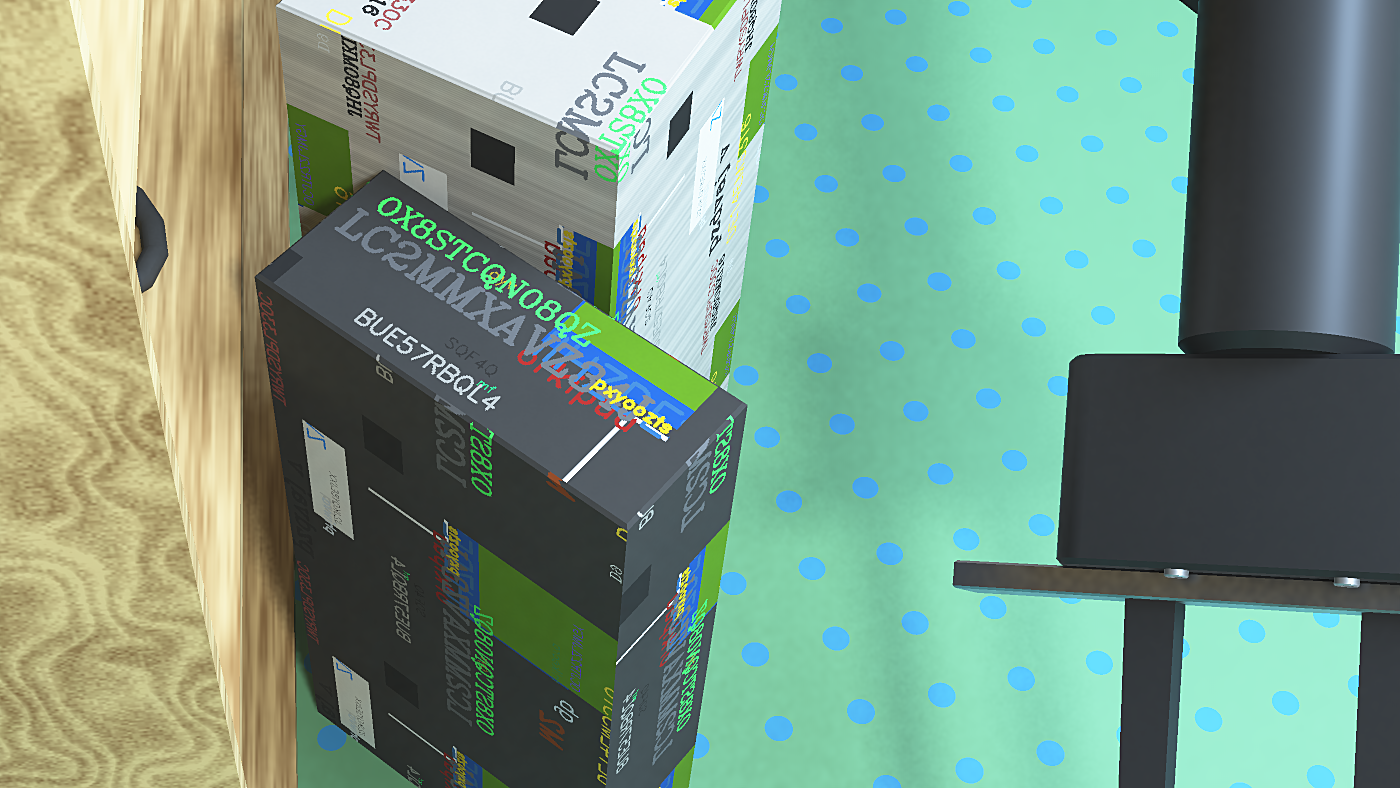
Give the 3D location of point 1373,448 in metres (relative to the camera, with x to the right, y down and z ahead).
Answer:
(0.131, 0.011, 0.418)

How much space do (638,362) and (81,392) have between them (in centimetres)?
14.6

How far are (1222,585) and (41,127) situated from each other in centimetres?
26.9

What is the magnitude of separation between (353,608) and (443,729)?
0.039m

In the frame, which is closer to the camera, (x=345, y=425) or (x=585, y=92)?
(x=585, y=92)

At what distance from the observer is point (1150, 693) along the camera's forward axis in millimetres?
442

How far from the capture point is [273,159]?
67.7 cm

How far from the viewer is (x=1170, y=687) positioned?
0.440 m

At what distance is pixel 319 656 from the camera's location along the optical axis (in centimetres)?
54.0

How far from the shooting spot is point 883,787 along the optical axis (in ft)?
1.864

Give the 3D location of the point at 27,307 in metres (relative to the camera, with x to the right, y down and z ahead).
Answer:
(-0.086, -0.011, 0.275)

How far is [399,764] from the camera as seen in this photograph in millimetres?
555

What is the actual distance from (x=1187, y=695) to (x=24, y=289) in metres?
0.400

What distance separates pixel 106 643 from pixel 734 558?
0.285 m

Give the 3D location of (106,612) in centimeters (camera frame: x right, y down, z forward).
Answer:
(-9.2, 3.4, 33.5)

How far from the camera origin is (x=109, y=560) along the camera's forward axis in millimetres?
323

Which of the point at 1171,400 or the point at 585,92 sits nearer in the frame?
the point at 585,92

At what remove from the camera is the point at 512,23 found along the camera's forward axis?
0.422 meters

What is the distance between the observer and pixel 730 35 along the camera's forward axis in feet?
1.437

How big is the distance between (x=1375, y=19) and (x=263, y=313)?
23.2 cm
